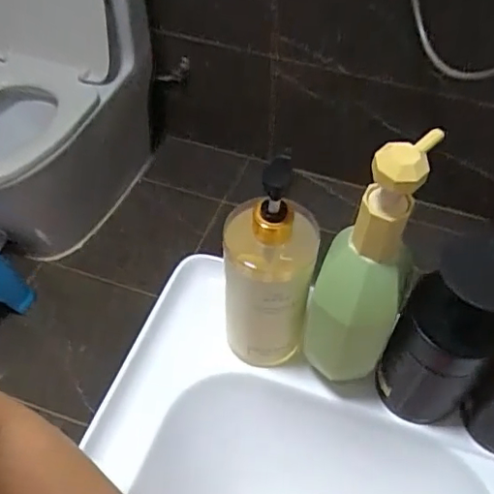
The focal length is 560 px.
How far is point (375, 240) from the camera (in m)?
0.400
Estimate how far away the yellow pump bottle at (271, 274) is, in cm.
49.1
